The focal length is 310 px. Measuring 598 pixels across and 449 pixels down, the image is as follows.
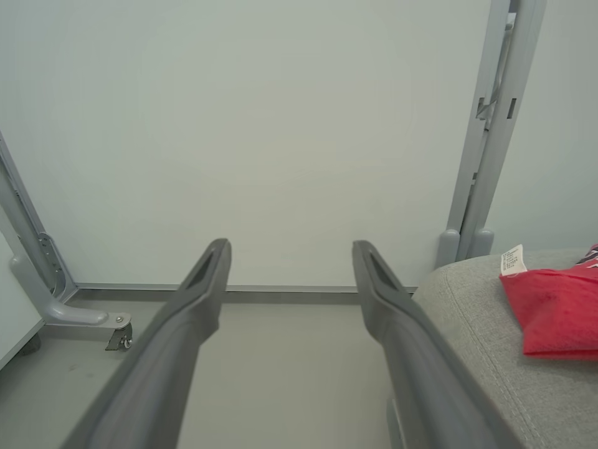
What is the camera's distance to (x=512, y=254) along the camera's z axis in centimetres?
31.7

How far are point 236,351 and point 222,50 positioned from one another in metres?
0.613

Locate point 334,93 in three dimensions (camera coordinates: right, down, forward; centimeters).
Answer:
(6.3, -23.4, 54.6)

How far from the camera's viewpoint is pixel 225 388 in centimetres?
60.5

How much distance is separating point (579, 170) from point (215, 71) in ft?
2.297

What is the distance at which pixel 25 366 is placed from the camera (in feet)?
2.133

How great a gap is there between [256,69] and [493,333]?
1.684 feet

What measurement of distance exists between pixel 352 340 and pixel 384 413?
0.167 metres

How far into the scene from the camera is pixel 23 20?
48.4 centimetres

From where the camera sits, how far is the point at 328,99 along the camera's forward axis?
1.810 feet

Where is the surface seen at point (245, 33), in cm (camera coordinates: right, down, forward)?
(-9.0, -32.1, 50.3)

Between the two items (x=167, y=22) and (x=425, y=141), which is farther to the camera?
(x=425, y=141)

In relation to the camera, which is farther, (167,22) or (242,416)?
(242,416)

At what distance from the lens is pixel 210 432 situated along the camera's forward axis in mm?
533

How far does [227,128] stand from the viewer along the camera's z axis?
1.904ft

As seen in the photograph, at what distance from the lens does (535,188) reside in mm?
610

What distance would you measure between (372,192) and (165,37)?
47.5cm

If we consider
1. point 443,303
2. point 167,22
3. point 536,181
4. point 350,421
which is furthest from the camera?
point 536,181

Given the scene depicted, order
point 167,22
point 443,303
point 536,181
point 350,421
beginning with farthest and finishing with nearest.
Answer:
point 536,181 > point 350,421 > point 167,22 > point 443,303

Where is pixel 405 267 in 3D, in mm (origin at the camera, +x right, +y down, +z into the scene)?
(244, 99, 714)

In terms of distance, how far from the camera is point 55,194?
660 millimetres

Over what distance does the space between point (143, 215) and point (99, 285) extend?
0.925 ft

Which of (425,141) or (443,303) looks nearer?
(443,303)
